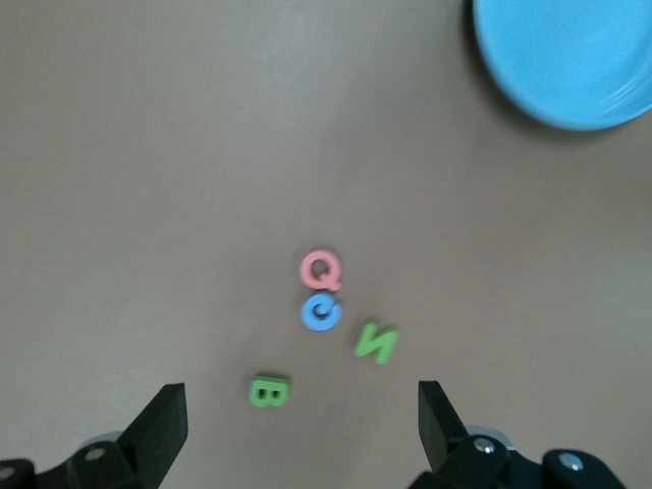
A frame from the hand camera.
Would it be wrong to say the gripper is to the right of the green letter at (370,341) in the wrist camera image?
Answer:
Yes.
Camera's-eye view: which sideways move, right or left, would risk hitting the green letter?
Answer:
Right.
